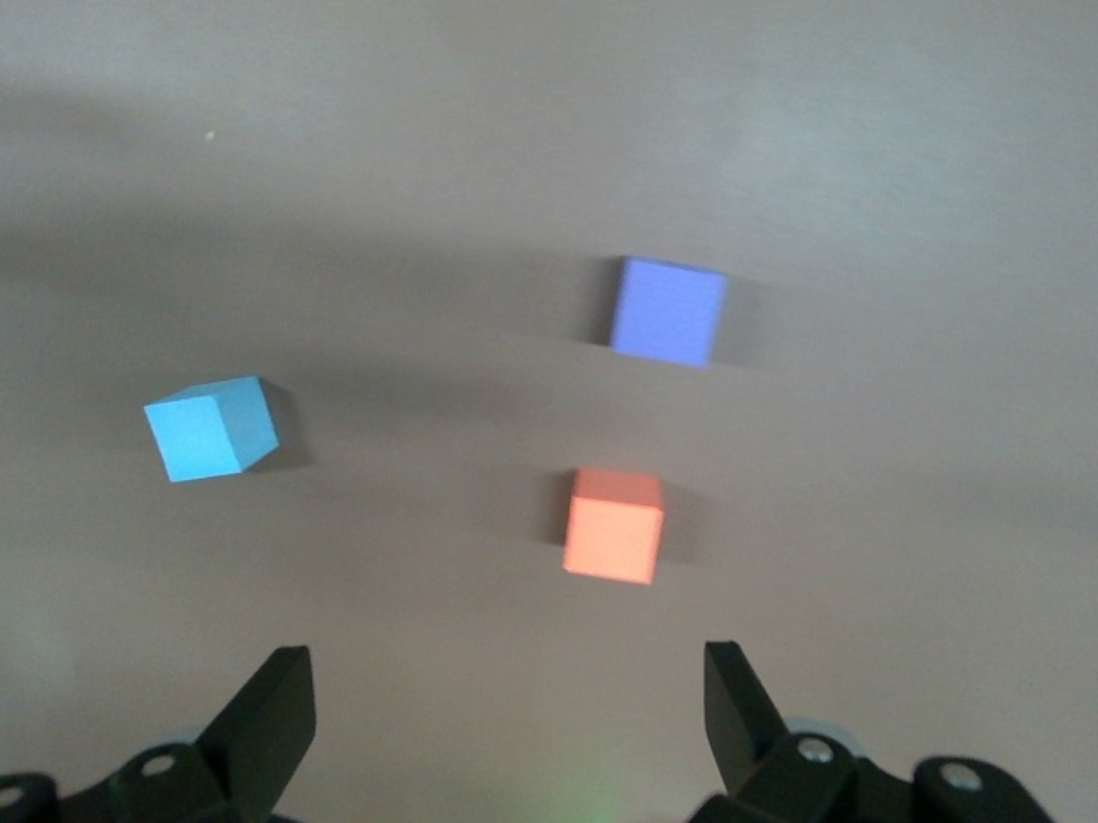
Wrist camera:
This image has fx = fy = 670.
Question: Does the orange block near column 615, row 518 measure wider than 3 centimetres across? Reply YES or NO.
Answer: YES.

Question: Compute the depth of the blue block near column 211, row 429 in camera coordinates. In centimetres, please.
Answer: 48.0

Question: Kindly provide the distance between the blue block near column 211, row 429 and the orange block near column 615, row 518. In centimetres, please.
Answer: 29.9

